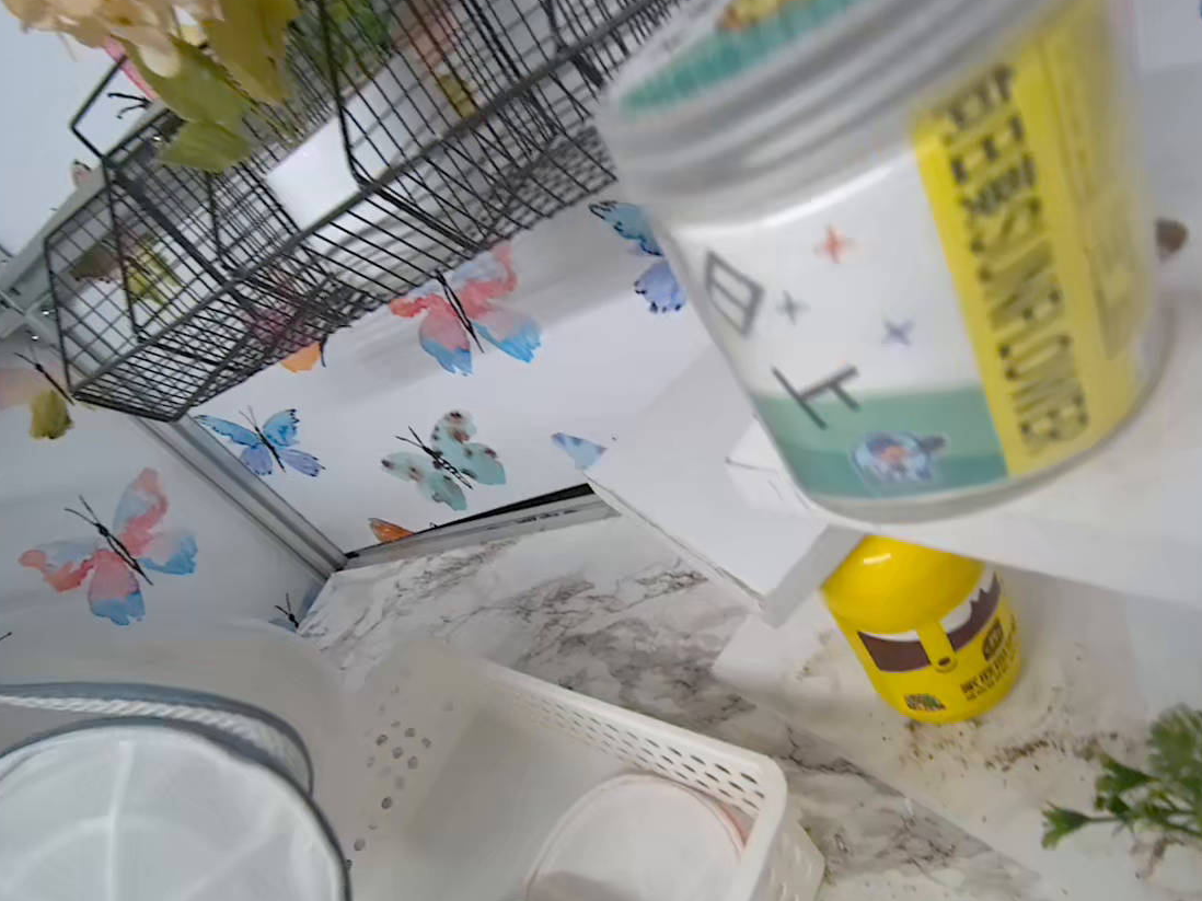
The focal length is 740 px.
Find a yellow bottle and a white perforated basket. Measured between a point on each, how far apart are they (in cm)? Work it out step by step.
Yellow bottle: at (924, 614), depth ≈ 29.2 cm
White perforated basket: at (486, 747), depth ≈ 52.1 cm
Difference in the image plane ≈ 24.8 cm
Depth difference = 52.1 - 29.2 = 22.9 cm
Total distance = sqrt(difference in the image plane^2 + depth difference^2) = sqrt(24.8^2 + 22.9^2) = 33.8 cm
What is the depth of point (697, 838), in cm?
37.0
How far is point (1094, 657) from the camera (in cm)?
33.3
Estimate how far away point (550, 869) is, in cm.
42.4
